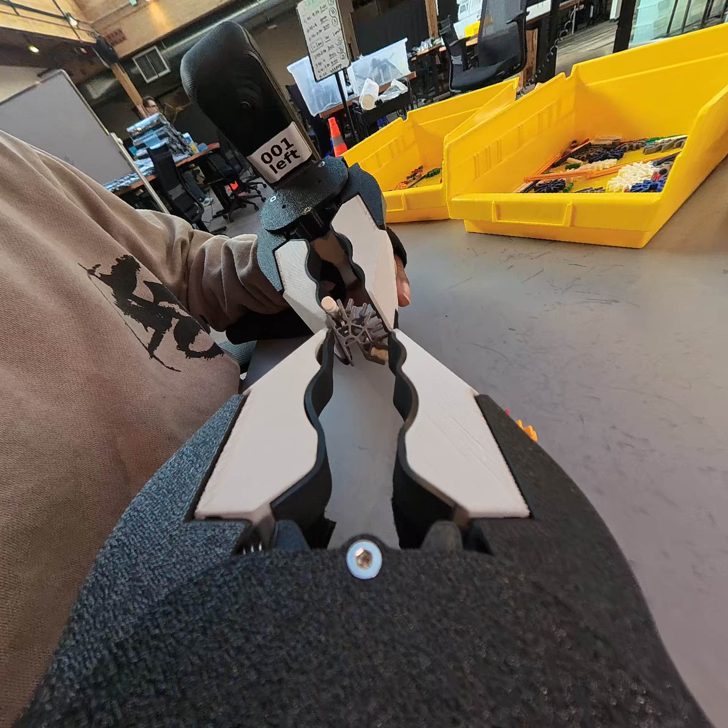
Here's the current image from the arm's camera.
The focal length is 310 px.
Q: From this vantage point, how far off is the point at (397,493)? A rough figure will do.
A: 3 in
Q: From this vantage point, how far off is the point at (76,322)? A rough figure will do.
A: 8 in
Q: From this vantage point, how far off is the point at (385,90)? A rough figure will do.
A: 86 in
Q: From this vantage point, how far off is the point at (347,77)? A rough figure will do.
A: 89 in
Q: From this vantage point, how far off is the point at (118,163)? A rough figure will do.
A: 89 in
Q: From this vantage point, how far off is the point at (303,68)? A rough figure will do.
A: 87 in
